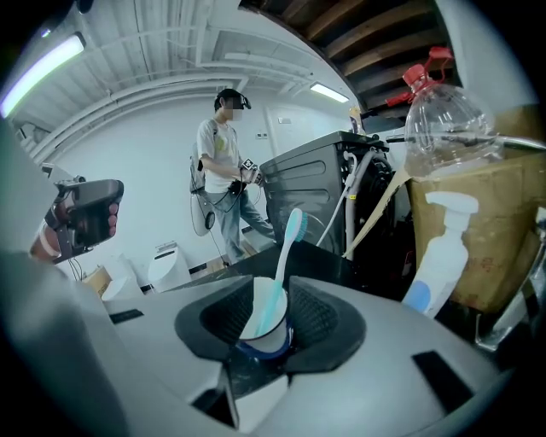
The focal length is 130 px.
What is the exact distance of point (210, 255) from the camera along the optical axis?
1921 millimetres

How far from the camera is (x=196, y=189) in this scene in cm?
97.2

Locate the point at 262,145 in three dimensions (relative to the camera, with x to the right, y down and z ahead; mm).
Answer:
(-149, -1213, 2080)

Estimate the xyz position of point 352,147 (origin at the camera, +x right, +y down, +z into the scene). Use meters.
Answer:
(0.253, -0.211, 0.333)

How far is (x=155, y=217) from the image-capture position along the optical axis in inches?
58.64

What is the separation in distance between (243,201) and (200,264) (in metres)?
1.447

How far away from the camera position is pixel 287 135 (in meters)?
2.267

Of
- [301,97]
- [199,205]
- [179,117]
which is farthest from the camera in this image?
[301,97]

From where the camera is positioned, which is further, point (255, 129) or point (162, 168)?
point (255, 129)

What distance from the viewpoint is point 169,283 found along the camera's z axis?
111.0 cm

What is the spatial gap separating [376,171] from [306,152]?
1.068 ft

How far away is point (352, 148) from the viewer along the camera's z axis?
0.334 metres

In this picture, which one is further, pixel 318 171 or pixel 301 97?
pixel 301 97

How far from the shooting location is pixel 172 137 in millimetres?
1435

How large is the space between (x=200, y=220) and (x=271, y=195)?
0.753 meters

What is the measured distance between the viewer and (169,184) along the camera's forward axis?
1533 mm

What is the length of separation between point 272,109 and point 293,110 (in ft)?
1.663
